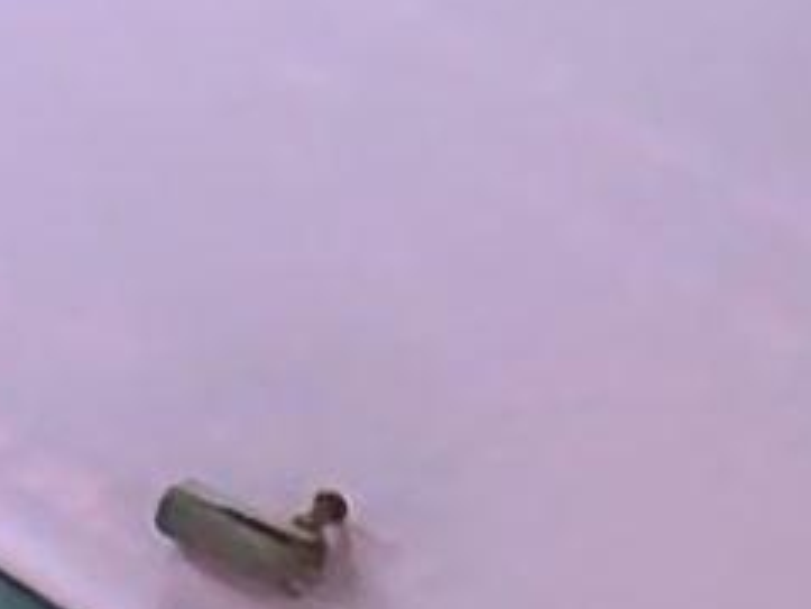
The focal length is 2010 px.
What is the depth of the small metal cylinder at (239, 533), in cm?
69.5
